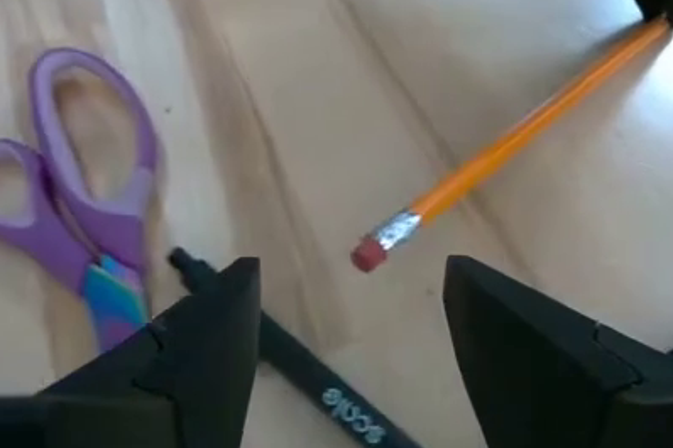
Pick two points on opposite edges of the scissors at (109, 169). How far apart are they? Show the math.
Real size ≈ 5.9 cm
Edge pixels: (35, 257), (151, 121)
Apparent size = √((151 − 35)² + (257 − 121)²) = 179 px
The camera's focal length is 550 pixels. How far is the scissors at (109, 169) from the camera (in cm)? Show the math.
Depth = focal length × real size ÷ apparent size = 550 × 5.9 ÷ 179 = 18.1 cm
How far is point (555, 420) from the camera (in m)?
0.069
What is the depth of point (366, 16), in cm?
22.4
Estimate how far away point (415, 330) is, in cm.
15.9
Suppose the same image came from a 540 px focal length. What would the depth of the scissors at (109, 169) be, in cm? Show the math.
Depth = focal length × real size ÷ apparent size = 540 × 5.9 ÷ 179 = 17.8 cm
